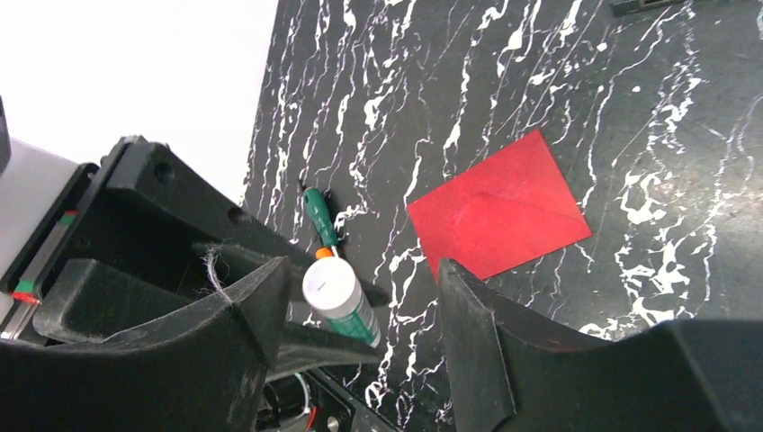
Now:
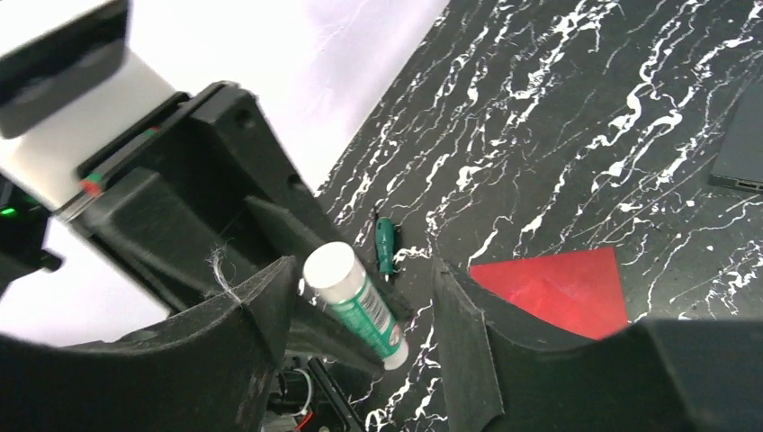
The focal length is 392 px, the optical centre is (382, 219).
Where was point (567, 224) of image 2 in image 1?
[486, 122]
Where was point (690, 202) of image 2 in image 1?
[602, 46]
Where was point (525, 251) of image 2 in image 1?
[454, 168]
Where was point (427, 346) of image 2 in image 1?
[395, 304]
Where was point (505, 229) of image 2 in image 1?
[427, 153]
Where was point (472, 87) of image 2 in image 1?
[347, 11]
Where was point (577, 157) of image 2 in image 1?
[472, 43]
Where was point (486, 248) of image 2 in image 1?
[416, 181]
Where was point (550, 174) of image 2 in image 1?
[452, 74]
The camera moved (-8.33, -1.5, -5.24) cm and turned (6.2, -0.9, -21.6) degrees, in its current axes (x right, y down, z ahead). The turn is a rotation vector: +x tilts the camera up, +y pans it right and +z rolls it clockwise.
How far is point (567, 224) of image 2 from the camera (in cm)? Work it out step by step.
Match in image 1: (486, 122)
Lens distortion: small
Without the rotation = (486, 122) rotated by (-6.2, 0.9, 21.6) degrees = (511, 210)
Parallax in x = 511 − 567 = -56 px
Pixels from centre = 511 − 382 = 129 px
Depth = (focal length × move right − pixels from centre × move ahead) ÷ parallax = (392 × (-8.33) − 129 × (-5.24)) ÷ (-56) = (-3265.36 − (-675.96)) ÷ (-56) = -2589.4 ÷ (-56) = 46.2 cm
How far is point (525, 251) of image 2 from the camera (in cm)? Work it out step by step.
Match in image 1: (454, 168)
Lens distortion: small
Without the rotation = (454, 168) rotated by (-6.2, 0.9, 21.6) degrees = (466, 241)
Parallax in x = 466 − 525 = -59 px
Pixels from centre = 466 − 382 = 84 px
Depth = (focal length × move right − pixels from centre × move ahead) ÷ parallax = (392 × (-8.33) − 84 × (-5.24)) ÷ (-59) = (-3265.36 − (-440.16)) ÷ (-59) = -2825.2 ÷ (-59) = 47.9 cm
